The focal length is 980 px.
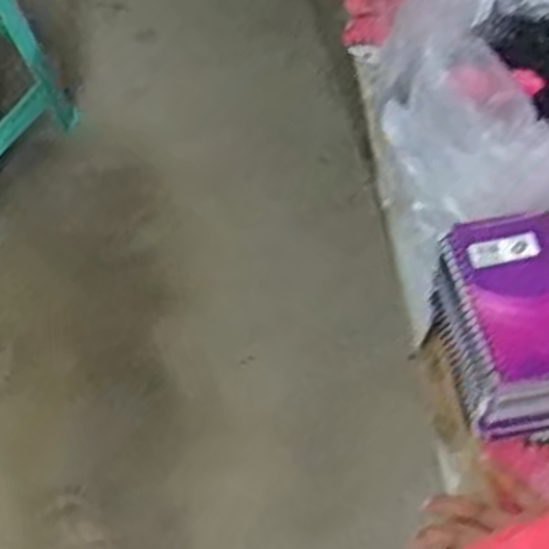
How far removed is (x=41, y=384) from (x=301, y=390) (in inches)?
16.91

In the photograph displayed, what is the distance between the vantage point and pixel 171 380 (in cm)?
164.8

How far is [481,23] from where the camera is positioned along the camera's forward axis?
33.66 inches

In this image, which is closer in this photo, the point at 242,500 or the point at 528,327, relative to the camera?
the point at 528,327

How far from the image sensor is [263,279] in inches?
66.66

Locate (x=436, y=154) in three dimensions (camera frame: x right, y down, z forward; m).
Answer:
(0.128, -0.095, 0.793)

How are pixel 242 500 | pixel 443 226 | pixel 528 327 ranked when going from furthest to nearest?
pixel 242 500 → pixel 443 226 → pixel 528 327

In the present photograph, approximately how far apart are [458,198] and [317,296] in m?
0.88

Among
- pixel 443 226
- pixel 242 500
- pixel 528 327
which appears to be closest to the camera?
pixel 528 327

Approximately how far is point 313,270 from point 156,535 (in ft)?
1.90

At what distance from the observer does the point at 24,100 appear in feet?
5.58

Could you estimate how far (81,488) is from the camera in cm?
156.9

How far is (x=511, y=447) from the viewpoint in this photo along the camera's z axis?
2.686ft

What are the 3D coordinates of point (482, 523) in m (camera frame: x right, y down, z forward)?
(0.157, 0.189, 0.756)

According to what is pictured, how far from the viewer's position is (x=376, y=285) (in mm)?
1642

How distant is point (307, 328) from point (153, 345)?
0.859 ft

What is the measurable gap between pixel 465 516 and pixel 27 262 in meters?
1.09

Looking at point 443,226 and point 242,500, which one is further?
point 242,500

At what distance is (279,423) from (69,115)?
26.09 inches

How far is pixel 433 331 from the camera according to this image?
839 mm

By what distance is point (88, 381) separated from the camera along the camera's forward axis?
162.5 cm

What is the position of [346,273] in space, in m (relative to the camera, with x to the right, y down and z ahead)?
(0.122, -0.001, 1.677)
